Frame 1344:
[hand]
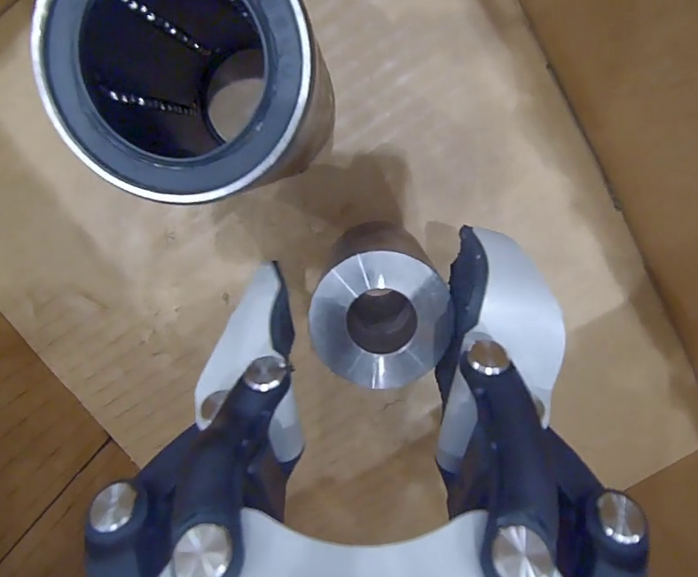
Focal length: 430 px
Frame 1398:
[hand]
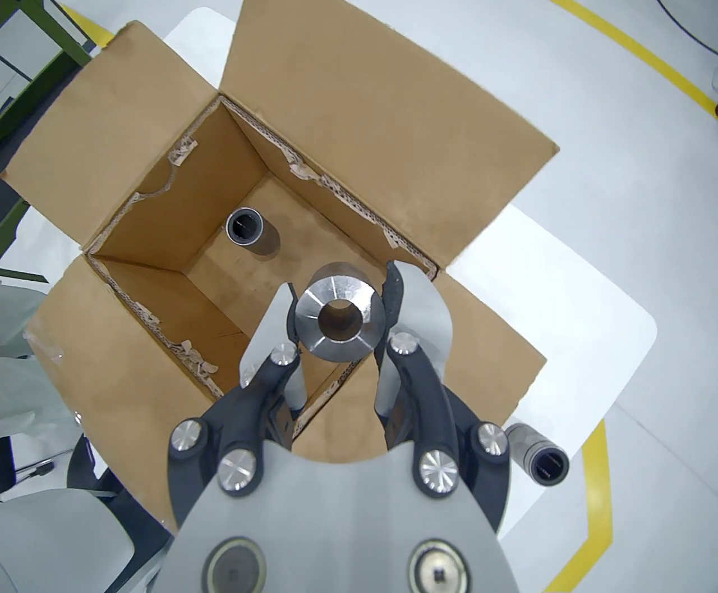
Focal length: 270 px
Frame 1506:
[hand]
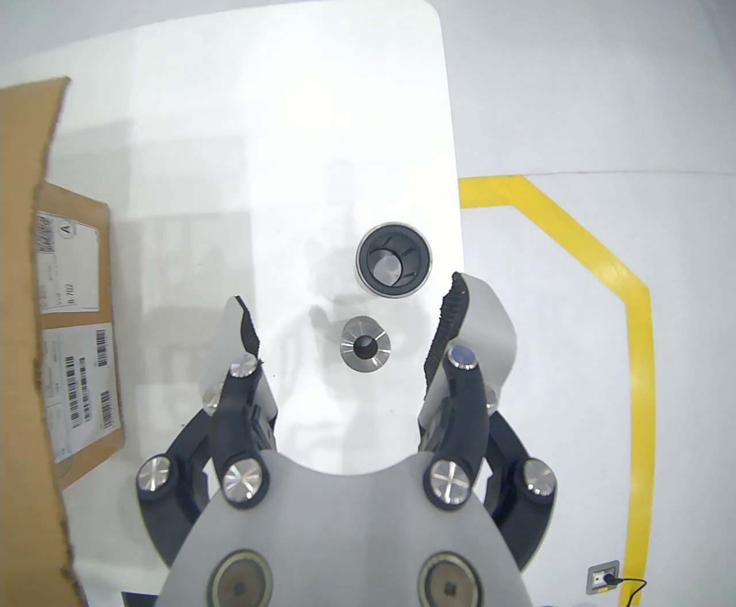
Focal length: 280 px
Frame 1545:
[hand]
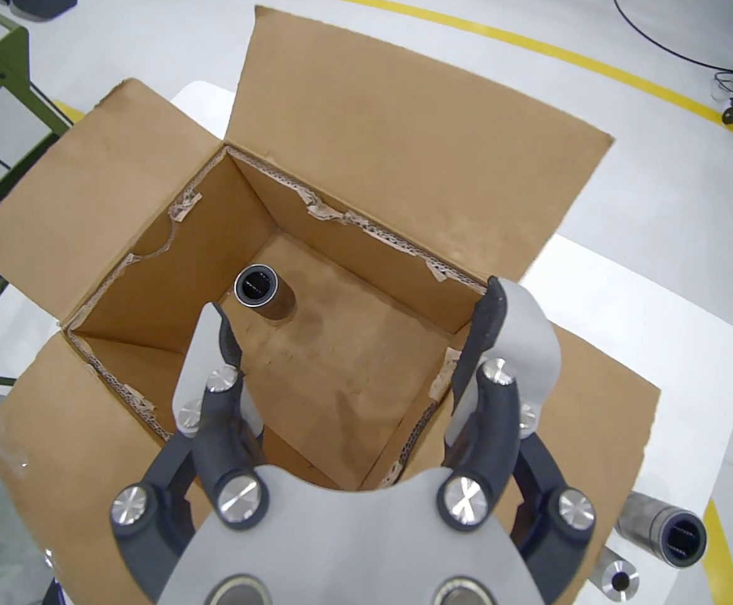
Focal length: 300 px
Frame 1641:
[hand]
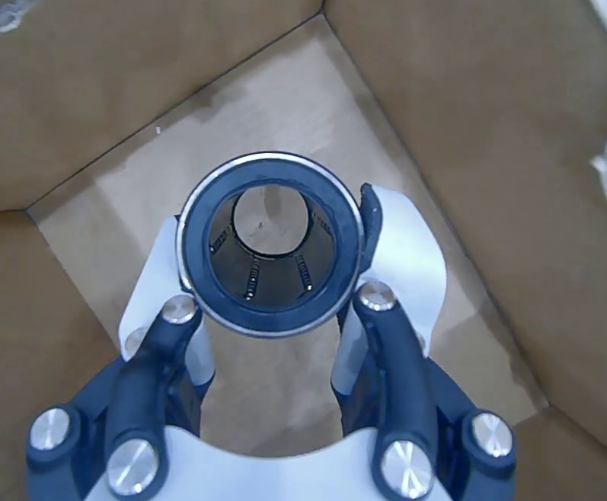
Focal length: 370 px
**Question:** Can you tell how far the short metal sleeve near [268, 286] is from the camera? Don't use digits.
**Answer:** Four inches

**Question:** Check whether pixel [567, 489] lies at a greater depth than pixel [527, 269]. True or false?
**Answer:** True

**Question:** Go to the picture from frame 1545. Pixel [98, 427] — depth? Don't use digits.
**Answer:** Eight inches

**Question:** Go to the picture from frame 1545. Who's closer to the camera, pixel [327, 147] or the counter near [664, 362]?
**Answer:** Pixel [327, 147]

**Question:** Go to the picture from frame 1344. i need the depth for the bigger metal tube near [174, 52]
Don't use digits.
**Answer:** Four inches

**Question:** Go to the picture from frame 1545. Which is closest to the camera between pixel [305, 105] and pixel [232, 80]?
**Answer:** Pixel [305, 105]

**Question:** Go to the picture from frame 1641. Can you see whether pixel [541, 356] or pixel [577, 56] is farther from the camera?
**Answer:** Pixel [541, 356]

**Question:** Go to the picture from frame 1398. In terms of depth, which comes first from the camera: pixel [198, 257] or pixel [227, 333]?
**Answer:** Pixel [227, 333]

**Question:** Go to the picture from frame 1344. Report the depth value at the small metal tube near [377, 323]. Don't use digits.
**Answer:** Four inches

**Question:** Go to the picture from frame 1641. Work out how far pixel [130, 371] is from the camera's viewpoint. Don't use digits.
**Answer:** Three inches

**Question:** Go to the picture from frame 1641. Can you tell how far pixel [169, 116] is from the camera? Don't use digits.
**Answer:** Eight inches

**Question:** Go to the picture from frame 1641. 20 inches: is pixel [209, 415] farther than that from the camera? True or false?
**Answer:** False

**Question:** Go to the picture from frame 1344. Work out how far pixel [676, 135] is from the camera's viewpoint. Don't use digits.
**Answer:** Four inches

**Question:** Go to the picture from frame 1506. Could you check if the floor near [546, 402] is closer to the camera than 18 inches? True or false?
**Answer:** False

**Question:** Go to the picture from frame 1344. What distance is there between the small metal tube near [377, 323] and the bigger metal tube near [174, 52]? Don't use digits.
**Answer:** Three inches

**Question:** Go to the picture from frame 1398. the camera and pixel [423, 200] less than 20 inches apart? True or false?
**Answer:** True

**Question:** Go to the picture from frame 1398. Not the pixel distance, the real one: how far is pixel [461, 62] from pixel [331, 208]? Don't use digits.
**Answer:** Fifty inches

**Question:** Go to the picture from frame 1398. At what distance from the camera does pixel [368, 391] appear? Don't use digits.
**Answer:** Nine inches

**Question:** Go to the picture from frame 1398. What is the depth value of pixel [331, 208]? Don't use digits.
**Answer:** Thirteen inches

